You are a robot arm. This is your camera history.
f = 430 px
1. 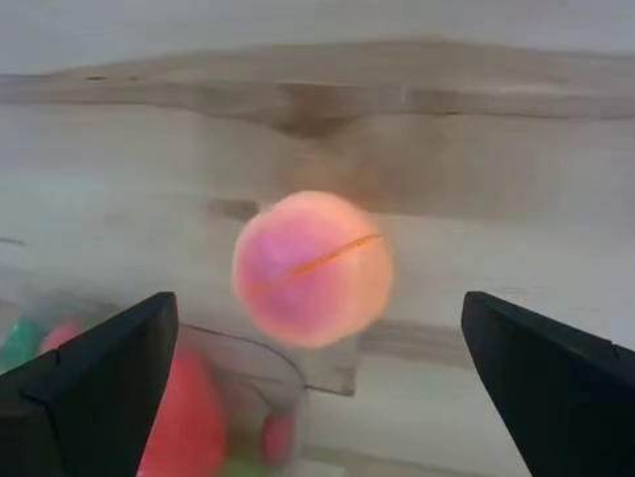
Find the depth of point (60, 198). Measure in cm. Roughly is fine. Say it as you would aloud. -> eighteen centimetres
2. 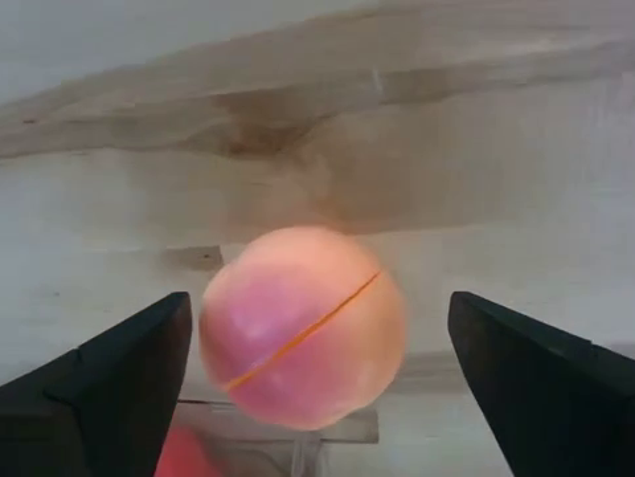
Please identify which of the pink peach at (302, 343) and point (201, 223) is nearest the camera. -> the pink peach at (302, 343)
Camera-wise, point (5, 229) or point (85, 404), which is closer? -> point (85, 404)
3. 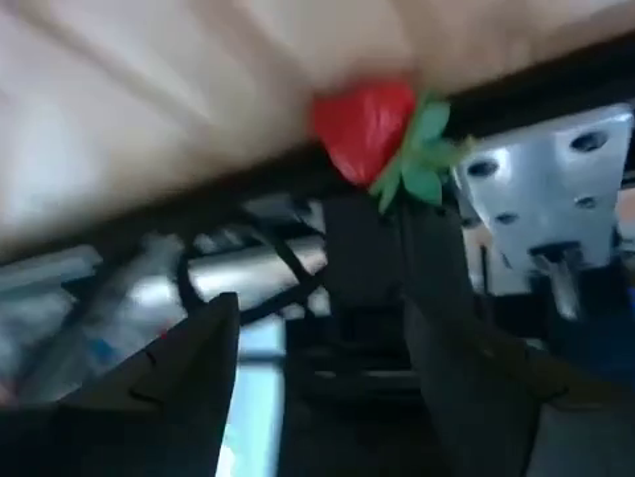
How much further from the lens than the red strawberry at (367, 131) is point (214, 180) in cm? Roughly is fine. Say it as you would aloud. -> seven centimetres
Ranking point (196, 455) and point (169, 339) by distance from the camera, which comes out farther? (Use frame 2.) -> point (196, 455)
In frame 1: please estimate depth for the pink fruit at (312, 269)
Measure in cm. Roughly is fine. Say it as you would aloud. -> thirteen centimetres
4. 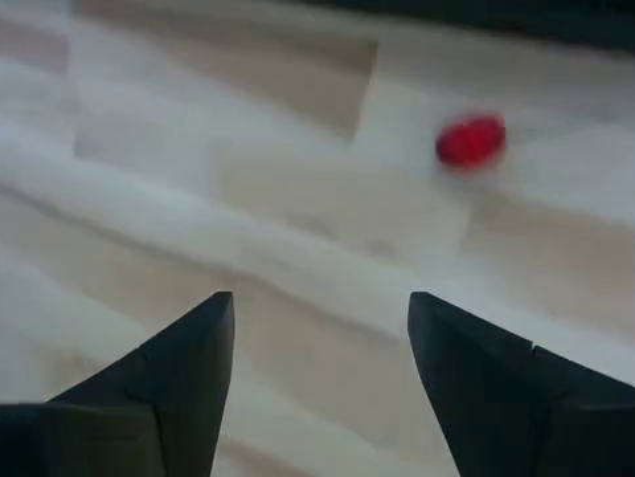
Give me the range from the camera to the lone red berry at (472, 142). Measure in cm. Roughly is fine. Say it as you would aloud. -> sixteen centimetres
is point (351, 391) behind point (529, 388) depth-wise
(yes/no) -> yes
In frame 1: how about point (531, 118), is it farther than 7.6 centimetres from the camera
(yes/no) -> yes
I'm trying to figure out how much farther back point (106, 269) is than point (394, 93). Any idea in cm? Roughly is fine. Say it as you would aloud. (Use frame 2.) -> three centimetres
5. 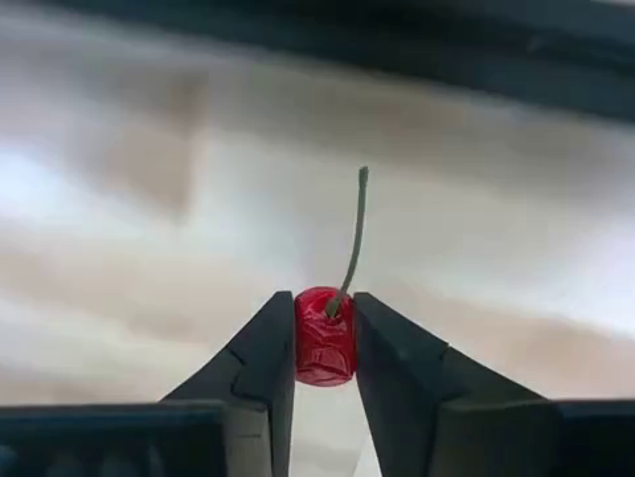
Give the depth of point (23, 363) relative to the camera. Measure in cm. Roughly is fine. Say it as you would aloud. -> sixteen centimetres
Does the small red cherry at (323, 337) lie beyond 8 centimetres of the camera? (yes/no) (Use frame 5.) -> yes
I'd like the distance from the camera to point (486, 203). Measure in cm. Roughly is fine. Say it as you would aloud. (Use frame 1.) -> fifteen centimetres
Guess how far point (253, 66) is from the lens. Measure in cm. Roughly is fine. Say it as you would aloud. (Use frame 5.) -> ten centimetres
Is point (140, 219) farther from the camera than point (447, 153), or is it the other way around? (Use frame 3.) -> point (140, 219)
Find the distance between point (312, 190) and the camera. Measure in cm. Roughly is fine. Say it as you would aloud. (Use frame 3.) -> seventeen centimetres
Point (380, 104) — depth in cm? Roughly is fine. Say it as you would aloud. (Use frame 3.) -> thirteen centimetres
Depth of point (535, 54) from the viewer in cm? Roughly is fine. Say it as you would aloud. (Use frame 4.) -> sixteen centimetres
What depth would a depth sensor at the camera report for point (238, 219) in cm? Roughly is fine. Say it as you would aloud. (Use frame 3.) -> nineteen centimetres
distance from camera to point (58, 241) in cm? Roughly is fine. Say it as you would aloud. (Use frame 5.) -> thirteen centimetres
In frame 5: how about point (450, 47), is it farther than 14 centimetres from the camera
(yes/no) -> no
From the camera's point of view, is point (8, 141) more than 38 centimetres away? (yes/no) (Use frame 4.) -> no
